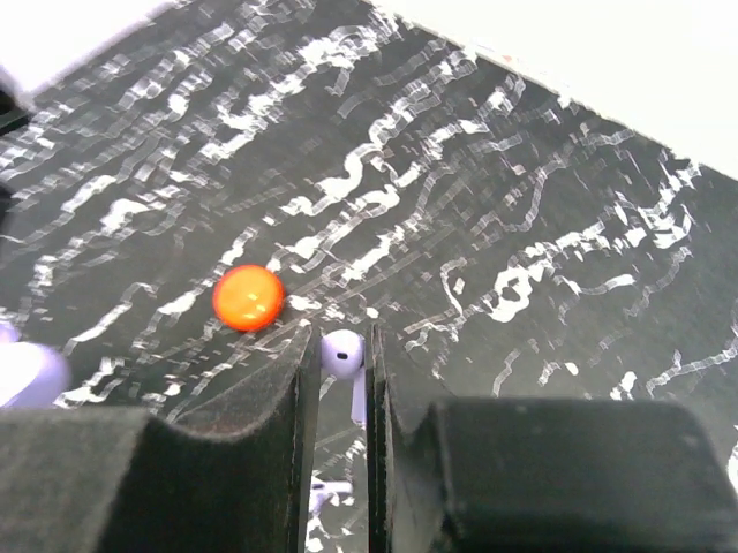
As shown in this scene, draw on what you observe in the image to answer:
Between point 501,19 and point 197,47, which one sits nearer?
point 501,19

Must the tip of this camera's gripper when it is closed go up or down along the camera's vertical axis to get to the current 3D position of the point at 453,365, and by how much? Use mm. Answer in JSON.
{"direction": "down", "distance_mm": 39}

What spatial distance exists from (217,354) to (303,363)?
0.249m

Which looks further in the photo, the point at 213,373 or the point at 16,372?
the point at 213,373

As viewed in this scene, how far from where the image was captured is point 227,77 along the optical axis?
1.563 ft

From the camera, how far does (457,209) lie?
354 mm

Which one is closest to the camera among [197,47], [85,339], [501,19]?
[85,339]

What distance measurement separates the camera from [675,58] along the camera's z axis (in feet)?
1.102

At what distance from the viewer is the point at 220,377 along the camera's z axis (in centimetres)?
32.3

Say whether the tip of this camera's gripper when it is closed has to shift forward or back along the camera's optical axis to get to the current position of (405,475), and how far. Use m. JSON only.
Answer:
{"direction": "back", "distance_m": 0.098}

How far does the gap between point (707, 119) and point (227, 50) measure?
1.520 feet

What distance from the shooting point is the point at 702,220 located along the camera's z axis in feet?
1.038

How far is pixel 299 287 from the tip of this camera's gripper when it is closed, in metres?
0.202

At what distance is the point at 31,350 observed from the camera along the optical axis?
0.595ft

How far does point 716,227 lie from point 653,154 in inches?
2.89

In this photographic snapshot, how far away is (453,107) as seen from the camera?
0.404 meters

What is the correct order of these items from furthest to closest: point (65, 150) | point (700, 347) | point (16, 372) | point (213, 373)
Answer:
point (65, 150) → point (213, 373) → point (700, 347) → point (16, 372)

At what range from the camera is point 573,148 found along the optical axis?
14.29 inches

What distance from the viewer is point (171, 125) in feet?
1.497

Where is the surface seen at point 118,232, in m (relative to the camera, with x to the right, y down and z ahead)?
(-0.225, -0.044, 0.402)

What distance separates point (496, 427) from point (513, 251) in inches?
12.34

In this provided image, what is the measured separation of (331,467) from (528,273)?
186mm

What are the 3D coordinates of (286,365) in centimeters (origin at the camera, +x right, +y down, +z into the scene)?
(-1.9, 1.9, 10.2)

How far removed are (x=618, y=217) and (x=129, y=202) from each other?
0.414 metres

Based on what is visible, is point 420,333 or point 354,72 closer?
point 420,333

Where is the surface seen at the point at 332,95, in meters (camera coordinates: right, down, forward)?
(-0.036, -0.180, 0.437)

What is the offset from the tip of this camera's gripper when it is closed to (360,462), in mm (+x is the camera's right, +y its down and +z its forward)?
(2, 96, 132)
